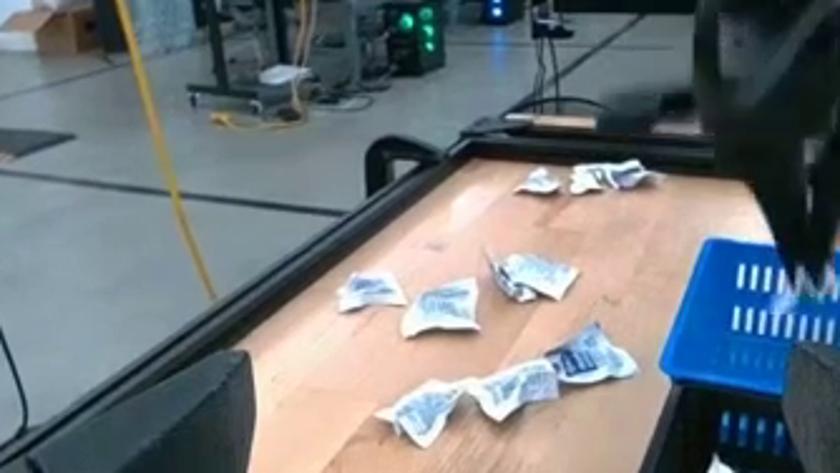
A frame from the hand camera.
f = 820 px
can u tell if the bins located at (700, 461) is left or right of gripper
right
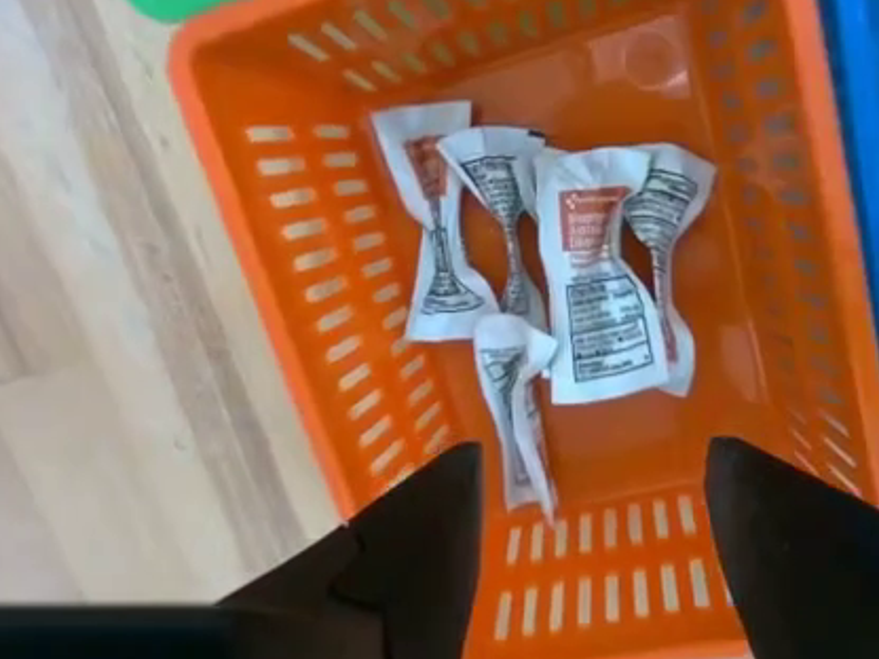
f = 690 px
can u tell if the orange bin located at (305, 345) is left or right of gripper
left
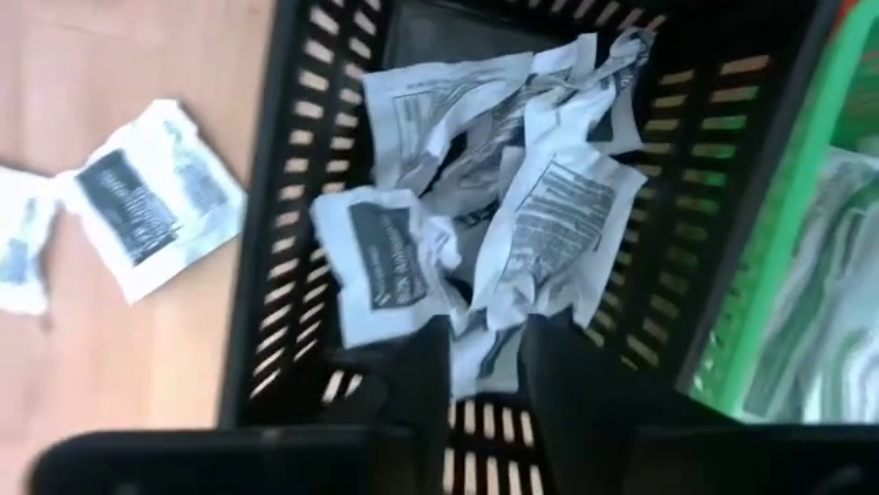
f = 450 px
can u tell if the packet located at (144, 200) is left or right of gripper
left
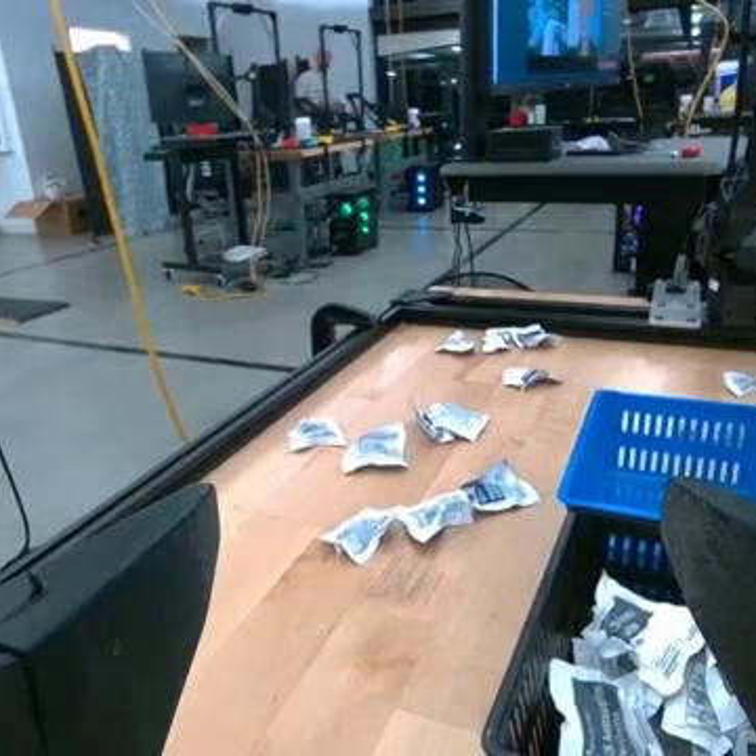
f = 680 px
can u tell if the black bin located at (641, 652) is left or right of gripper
right
